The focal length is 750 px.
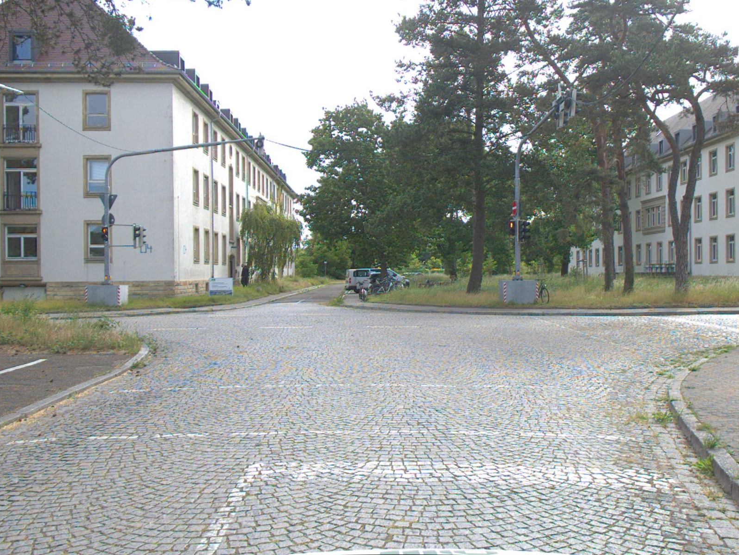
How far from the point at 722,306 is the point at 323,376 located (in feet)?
75.7

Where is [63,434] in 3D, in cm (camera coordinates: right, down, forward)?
(-304, 148, 754)

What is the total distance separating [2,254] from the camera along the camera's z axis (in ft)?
138

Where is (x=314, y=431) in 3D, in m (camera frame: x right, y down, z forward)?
(-0.53, 1.43, 7.30)

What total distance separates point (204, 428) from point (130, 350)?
7.04 m

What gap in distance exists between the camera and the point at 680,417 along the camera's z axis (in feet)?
25.9

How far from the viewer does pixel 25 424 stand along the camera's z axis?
8.26m

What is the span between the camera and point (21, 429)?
7.92m

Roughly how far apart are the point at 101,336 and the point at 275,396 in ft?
21.7

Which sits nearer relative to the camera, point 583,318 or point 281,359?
point 281,359

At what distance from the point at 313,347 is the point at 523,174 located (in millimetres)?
20218

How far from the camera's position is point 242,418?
311 inches

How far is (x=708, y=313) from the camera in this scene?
26728 mm

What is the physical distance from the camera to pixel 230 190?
5977 centimetres

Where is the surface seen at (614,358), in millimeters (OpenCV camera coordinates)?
(4362, 1378, 13145)

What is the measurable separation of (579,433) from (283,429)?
2.91 meters

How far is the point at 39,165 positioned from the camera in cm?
4197

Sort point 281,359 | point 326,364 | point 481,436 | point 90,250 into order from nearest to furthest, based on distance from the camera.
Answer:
point 481,436, point 326,364, point 281,359, point 90,250

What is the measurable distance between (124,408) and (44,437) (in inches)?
53.3

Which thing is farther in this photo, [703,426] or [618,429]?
[618,429]

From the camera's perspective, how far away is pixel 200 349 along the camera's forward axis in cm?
1548

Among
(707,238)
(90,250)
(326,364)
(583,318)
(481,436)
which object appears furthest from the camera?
(707,238)

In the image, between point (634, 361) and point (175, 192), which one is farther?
point (175, 192)
